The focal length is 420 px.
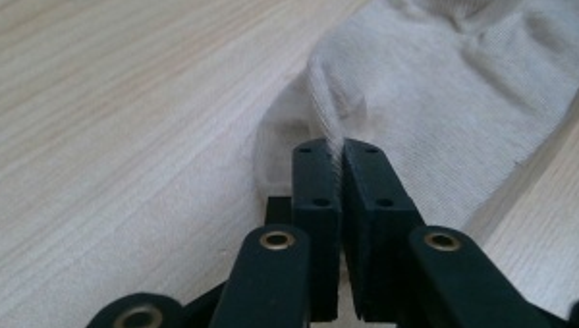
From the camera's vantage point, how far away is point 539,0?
17.1 cm

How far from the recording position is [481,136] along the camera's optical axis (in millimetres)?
144

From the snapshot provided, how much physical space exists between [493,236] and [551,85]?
0.065 metres

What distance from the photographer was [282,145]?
0.150 metres

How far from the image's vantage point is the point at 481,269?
0.064m

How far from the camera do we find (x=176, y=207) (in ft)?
0.477

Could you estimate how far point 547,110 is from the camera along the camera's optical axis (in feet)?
0.506

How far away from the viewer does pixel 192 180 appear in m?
0.150

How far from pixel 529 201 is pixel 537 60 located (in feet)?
0.186

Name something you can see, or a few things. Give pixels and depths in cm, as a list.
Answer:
- sock (452,82): 15.9 cm

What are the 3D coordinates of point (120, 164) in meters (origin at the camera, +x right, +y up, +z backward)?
(-0.061, 0.000, -0.151)

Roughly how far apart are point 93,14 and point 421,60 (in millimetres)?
142

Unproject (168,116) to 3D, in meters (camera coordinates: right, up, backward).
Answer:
(-0.046, 0.018, -0.162)

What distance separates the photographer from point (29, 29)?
0.177 m

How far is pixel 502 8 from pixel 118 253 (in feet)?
0.573

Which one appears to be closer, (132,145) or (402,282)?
(402,282)

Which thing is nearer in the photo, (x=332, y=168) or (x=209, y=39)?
(x=332, y=168)
